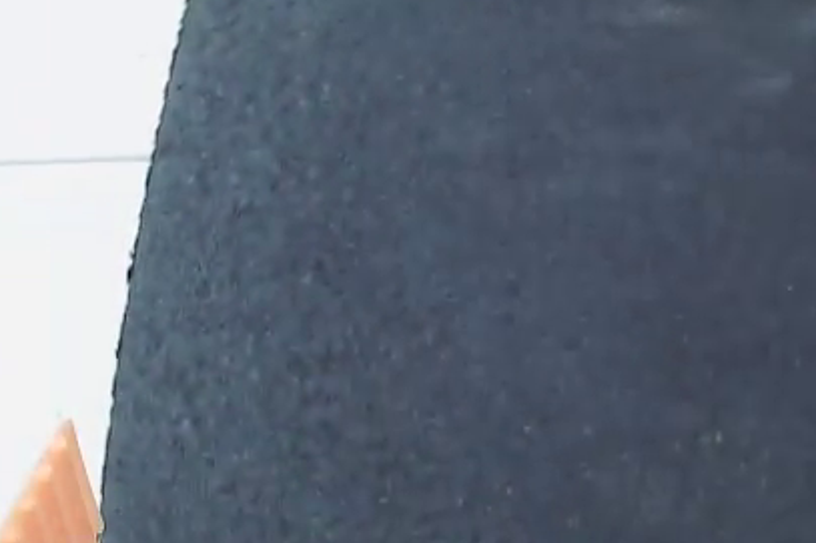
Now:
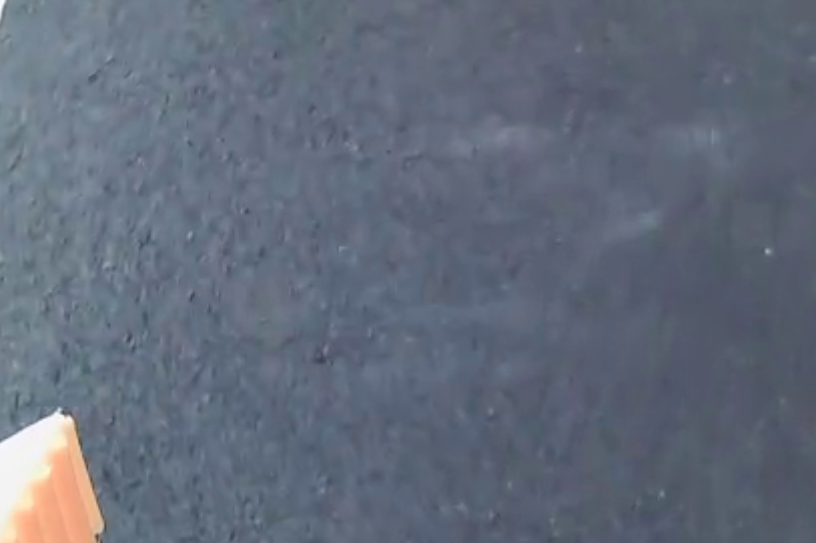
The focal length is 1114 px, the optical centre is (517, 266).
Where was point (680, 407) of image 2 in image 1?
[805, 224]
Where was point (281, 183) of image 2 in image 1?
[479, 39]
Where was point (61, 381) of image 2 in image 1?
[276, 192]
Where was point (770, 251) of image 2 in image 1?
out of view
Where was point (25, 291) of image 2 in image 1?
[244, 120]
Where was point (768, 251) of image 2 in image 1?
out of view
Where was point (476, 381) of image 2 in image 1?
[641, 196]
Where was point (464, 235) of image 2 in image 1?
[631, 84]
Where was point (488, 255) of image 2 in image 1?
[651, 100]
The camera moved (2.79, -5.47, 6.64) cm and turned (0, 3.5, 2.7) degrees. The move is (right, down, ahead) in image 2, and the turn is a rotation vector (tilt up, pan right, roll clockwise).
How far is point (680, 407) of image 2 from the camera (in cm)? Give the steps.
In image 1: (805, 224)
Lens distortion: too large to triangulate
Depth by eye ≈ 29.0 cm
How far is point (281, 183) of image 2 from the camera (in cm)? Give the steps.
In image 1: (479, 39)
Lens distortion: small
Without the rotation = (479, 39) rotated by (0, -3.5, -2.7) degrees = (400, 42)
Parallax in y = 42 - 183 = -141 px
Pixels from centre = 42 - 266 = -224 px
Depth = (focal length · move down - pixels from centre · move ahead) / parallax = (1114 · (-5.47) - (-224) · 6.64) / (-141) = (-6093.58 - (-1487.36)) / (-141) = -4606.22 / (-141) = 32.7 cm
